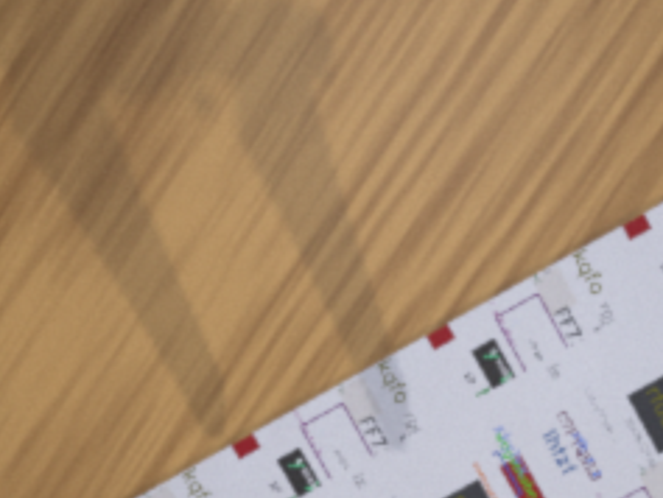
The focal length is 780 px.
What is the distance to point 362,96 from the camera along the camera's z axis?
203 mm

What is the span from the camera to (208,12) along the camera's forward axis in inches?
8.22

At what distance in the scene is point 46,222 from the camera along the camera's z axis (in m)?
0.208

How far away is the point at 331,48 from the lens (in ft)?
0.673

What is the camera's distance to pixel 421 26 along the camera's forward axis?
203 millimetres

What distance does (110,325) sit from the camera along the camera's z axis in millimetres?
205

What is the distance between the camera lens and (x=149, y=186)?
0.678 feet
